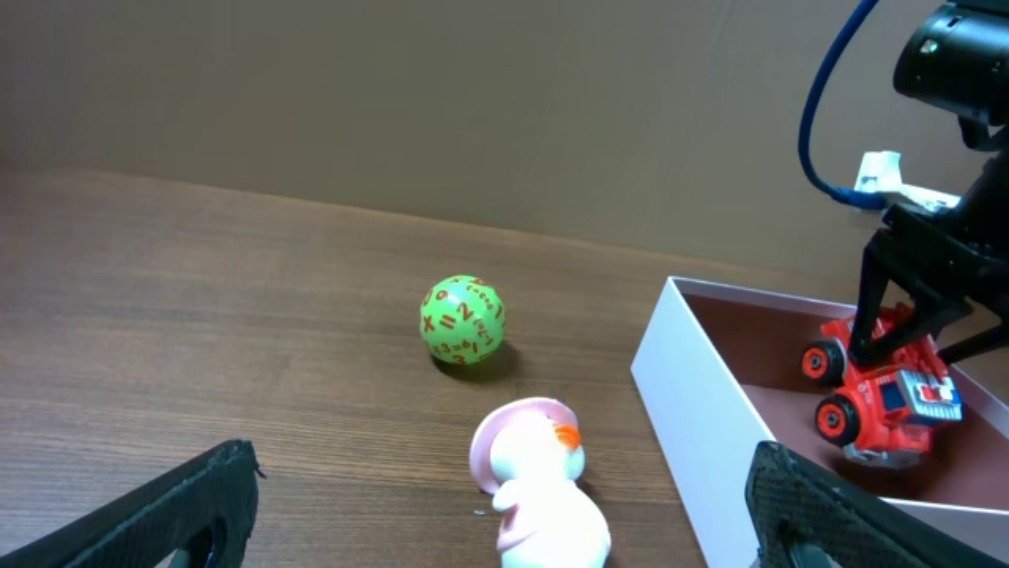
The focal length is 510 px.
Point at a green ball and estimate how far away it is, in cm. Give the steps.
Position in the image: (464, 314)
Edges: (462, 275), (462, 363)
Apparent size = 363 - 275 = 88 px
Physical size ~ 6.3 cm
Distance from the camera = focal length * physical size / apparent size = 510 * 6.3 / 88 = 36.5 cm
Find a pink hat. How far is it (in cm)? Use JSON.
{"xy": [547, 407], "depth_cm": 29.5}
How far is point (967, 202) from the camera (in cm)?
28.9
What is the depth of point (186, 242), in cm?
45.4
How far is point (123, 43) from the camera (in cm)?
48.5
